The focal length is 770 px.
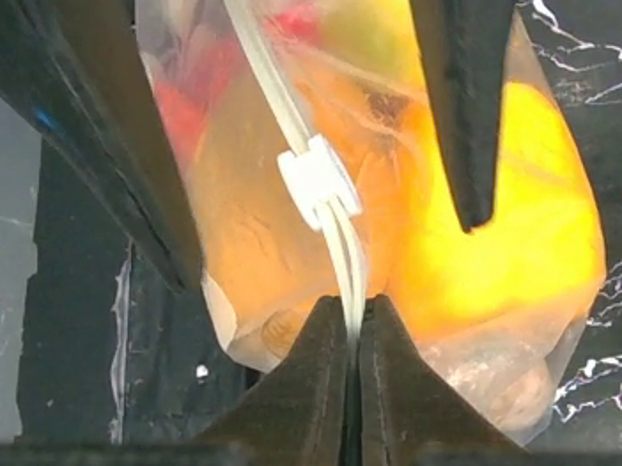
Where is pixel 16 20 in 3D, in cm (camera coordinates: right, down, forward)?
(-3.9, -2.8, 10.4)

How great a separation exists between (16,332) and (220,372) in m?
0.112

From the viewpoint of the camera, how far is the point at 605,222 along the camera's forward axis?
35.6 centimetres

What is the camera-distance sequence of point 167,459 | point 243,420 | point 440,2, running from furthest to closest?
point 440,2 → point 243,420 → point 167,459

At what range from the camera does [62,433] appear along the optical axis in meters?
0.383

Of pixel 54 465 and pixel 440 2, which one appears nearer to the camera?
pixel 54 465

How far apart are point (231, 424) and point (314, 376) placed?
0.062 feet

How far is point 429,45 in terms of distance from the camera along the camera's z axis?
0.416 feet

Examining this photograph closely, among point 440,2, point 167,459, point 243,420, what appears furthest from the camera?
point 440,2

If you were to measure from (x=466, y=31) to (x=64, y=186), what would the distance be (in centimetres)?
34.9

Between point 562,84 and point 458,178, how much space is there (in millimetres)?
273

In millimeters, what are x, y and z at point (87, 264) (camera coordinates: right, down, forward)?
(-115, 16, 408)

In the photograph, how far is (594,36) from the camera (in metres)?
0.385

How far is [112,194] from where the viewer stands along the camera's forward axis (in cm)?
12.7

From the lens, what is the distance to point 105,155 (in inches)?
4.75

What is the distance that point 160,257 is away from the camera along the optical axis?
13.9 centimetres

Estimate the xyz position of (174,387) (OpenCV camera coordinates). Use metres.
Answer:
(-0.065, 0.075, 0.380)

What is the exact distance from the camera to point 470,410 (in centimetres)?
9.0

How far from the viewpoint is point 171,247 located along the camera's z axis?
0.138 metres

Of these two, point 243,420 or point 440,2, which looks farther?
point 440,2

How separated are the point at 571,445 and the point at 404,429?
276 millimetres

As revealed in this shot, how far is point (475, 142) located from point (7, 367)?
33.7cm
